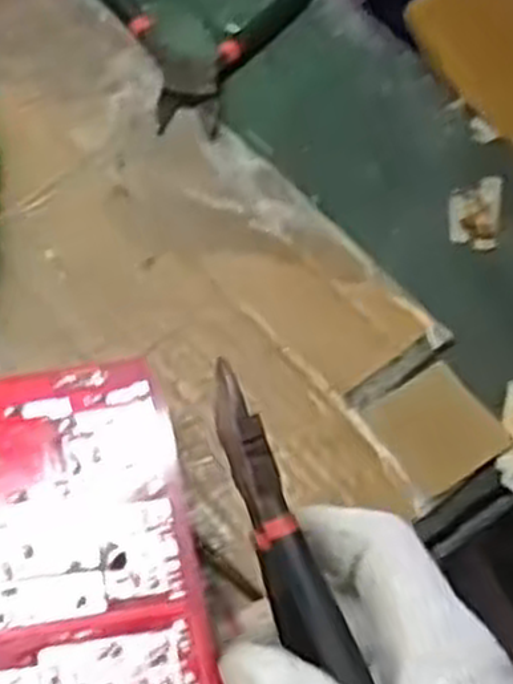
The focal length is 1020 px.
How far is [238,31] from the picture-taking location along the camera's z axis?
0.50 metres

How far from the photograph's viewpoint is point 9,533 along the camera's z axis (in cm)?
32.3

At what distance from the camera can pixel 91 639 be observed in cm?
30.8

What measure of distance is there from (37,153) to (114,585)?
220mm

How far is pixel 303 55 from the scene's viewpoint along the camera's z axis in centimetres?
50.6

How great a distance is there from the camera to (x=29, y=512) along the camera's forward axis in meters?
0.33

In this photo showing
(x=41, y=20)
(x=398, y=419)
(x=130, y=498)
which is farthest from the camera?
(x=41, y=20)

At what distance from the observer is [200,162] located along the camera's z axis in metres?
0.47

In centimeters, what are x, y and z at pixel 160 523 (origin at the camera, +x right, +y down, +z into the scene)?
(-3.1, 5.9, 33.1)

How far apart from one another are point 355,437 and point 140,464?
3.91 inches

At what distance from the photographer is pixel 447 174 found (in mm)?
481

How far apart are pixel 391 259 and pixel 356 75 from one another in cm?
10.1

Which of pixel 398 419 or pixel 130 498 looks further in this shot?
pixel 398 419

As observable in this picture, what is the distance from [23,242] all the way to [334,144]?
146 millimetres

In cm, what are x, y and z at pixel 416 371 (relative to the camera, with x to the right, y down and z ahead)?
(6.4, 1.3, 42.5)

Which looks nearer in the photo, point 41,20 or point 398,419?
point 398,419

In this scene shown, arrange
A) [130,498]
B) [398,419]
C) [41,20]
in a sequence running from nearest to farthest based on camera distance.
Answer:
[130,498]
[398,419]
[41,20]

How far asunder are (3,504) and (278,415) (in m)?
0.12

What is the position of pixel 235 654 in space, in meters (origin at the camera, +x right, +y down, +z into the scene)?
(-0.005, 0.092, 0.295)

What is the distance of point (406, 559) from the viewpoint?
12.24 inches

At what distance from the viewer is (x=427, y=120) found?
1.634 feet

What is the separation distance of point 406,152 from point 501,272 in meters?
0.07
